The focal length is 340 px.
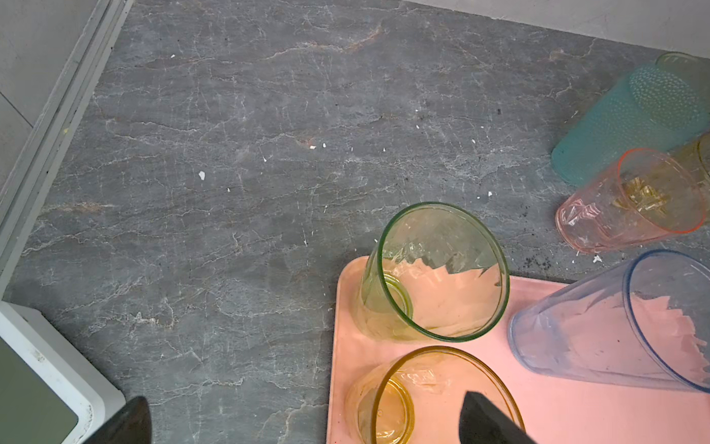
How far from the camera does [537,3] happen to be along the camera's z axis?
1.853 ft

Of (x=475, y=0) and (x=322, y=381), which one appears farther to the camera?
(x=475, y=0)

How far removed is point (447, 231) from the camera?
25.2 centimetres

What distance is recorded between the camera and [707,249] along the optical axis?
0.471 metres

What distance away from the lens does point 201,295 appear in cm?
31.2

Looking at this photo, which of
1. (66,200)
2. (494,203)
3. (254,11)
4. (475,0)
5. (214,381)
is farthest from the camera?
(475,0)

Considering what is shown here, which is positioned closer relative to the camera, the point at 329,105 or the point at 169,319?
the point at 169,319

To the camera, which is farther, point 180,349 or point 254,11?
point 254,11

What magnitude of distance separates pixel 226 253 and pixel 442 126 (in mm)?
303

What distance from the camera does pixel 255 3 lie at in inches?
18.46

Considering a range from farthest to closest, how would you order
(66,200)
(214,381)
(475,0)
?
(475,0) → (66,200) → (214,381)

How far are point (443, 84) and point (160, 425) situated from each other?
48.5 centimetres

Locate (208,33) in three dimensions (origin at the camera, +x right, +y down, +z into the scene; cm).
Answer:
(-19.6, -23.4, 43.2)

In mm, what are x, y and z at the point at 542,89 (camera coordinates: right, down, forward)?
(255, -173, 518)

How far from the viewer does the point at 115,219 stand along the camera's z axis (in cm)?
31.9

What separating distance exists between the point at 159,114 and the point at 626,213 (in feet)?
1.600

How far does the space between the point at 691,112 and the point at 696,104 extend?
0.015 metres

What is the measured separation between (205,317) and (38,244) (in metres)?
0.179

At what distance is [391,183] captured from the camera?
407mm

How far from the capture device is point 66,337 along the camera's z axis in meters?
0.272

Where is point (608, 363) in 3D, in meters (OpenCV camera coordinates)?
(0.171, 0.092, 0.262)

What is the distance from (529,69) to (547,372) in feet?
1.271

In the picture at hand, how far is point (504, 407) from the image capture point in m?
0.201
